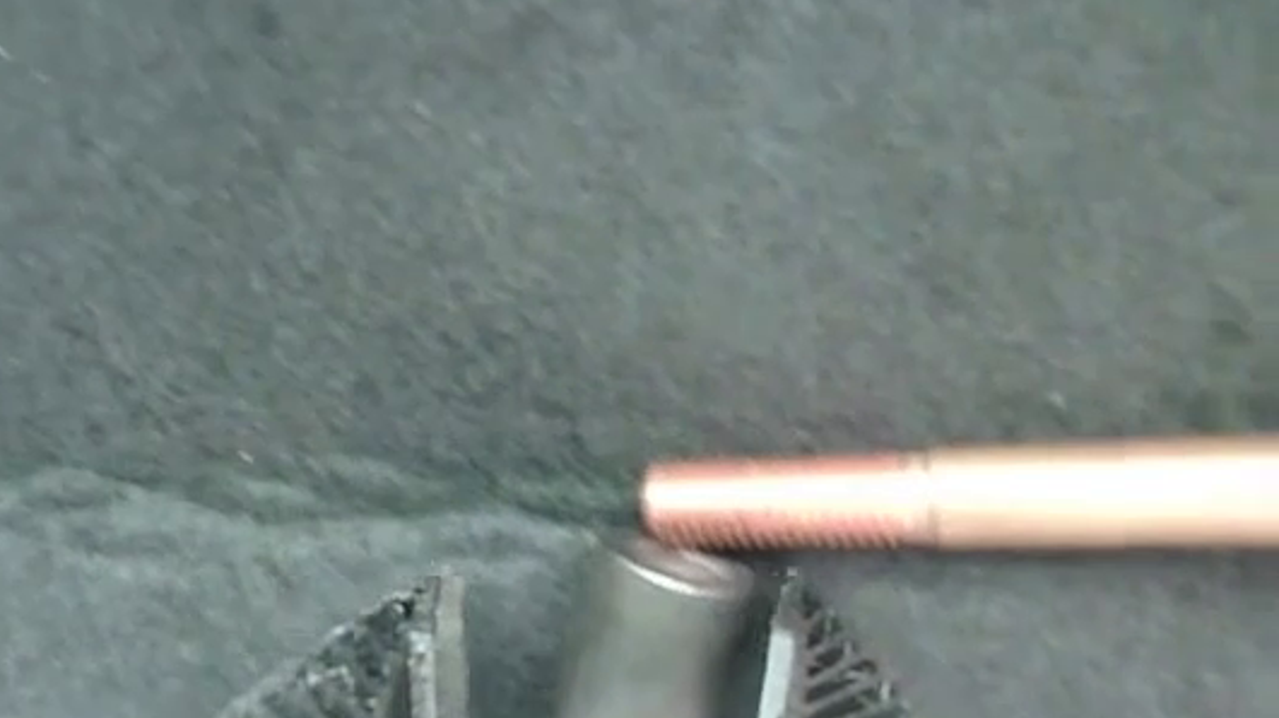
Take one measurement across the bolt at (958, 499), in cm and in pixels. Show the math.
Physical size ≈ 1.1 cm
Edges: (958, 448), (959, 549)
Apparent size = √((959 − 958)² + (549 − 448)²) = 101 px
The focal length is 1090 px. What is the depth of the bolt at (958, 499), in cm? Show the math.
Distance = focal length × physical size / apparent size = 1090 × 1.1 / 101 = 11.9 cm
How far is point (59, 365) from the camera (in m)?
0.176
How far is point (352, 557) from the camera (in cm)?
16.0
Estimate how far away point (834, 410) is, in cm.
13.2
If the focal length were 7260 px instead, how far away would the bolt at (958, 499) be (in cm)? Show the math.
Distance = focal length × physical size / apparent size = 7260 × 1.1 / 101 = 79.1 cm
